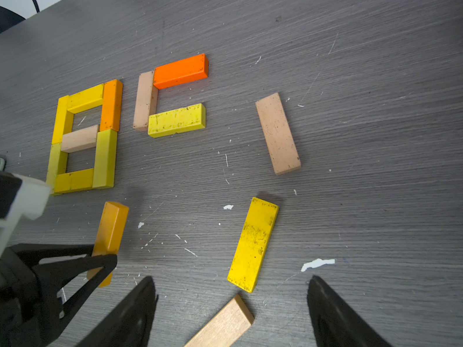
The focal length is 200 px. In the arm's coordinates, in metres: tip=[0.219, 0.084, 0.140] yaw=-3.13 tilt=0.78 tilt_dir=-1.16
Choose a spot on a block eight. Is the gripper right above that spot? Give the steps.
Block eight: at (107, 158)
Spot straight below the gripper: (281, 252)
Offset right in the image: about -0.268 m
Offset up in the image: about 0.125 m
Image right, in the arm's axes = (cos(yaw), sin(yaw)) = (cos(-3.13), sin(-3.13)) = (-1.000, -0.012)
Image up, in the arm's axes = (-sin(yaw), cos(yaw)) = (0.012, -1.000)
Move = offset right * image right + offset up * image up = -0.268 * (-1.000, -0.012) + 0.125 * (0.012, -1.000) = (0.270, -0.122) m
New position = tip + move = (0.219, 0.084) + (0.270, -0.122) = (0.489, -0.038) m
Distance to move = sqrt(0.270^2 + (-0.122)^2) = 0.296 m
Lined up (within 0.02 m)? 0.296 >= 0.02, so no
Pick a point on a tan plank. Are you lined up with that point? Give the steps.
Tan plank: at (226, 324)
Spot straight below the gripper: (281, 252)
Offset right in the image: about -0.061 m
Offset up in the image: about -0.070 m
Image right, in the arm's axes = (cos(yaw), sin(yaw)) = (cos(-3.13), sin(-3.13)) = (-1.000, -0.012)
Image up, in the arm's axes = (-sin(yaw), cos(yaw)) = (0.012, -1.000)
Move = offset right * image right + offset up * image up = -0.061 * (-1.000, -0.012) + (-0.070) * (0.012, -1.000) = (0.060, 0.071) m
New position = tip + move = (0.219, 0.084) + (0.060, 0.071) = (0.279, 0.155) m
Distance to move = sqrt(0.060^2 + 0.071^2) = 0.093 m
Lined up (within 0.02 m)? 0.093 >= 0.02, so no
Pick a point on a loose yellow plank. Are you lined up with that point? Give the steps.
Loose yellow plank: at (253, 243)
Spot straight below the gripper: (281, 252)
Offset right in the image: about -0.028 m
Offset up in the image: about 0.009 m
Image right, in the arm's axes = (cos(yaw), sin(yaw)) = (cos(-3.13), sin(-3.13)) = (-1.000, -0.012)
Image up, in the arm's axes = (-sin(yaw), cos(yaw)) = (0.012, -1.000)
Move = offset right * image right + offset up * image up = -0.028 * (-1.000, -0.012) + 0.009 * (0.012, -1.000) = (0.028, -0.009) m
New position = tip + move = (0.219, 0.084) + (0.028, -0.009) = (0.247, 0.075) m
Distance to move = sqrt(0.028^2 + (-0.009)^2) = 0.029 m
Lined up (within 0.02 m)? 0.029 >= 0.02, so no
